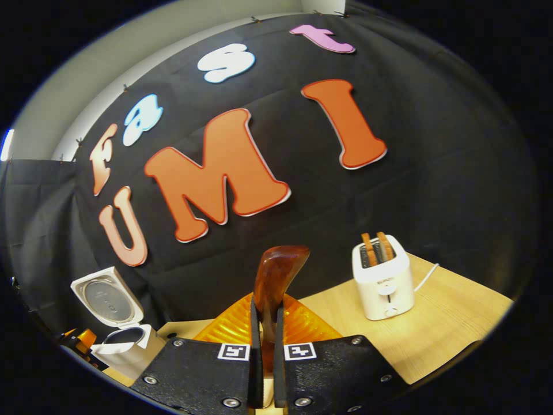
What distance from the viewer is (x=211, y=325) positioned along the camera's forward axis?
0.082 meters

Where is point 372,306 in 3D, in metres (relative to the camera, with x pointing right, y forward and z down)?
(0.245, 0.350, 0.274)

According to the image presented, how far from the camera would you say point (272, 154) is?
1.703ft

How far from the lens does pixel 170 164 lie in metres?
0.519

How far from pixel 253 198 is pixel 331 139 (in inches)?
12.41

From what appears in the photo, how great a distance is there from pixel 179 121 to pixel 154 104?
19.5 cm

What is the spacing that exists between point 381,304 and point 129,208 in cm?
90.0

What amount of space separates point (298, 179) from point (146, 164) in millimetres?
535

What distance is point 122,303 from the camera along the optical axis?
0.415 meters

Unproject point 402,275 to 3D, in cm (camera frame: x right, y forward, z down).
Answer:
(28.4, 31.6, 16.8)

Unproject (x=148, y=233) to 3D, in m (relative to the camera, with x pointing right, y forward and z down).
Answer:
(-0.484, 0.572, 0.111)

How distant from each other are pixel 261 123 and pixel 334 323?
0.700 m

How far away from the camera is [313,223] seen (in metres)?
0.560

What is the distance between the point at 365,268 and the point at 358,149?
0.395 m

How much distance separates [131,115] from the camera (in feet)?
1.652

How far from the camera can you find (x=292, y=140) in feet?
1.686

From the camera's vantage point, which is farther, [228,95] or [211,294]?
[211,294]

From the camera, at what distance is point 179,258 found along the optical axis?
58.6cm

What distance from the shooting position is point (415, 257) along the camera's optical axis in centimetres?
54.1
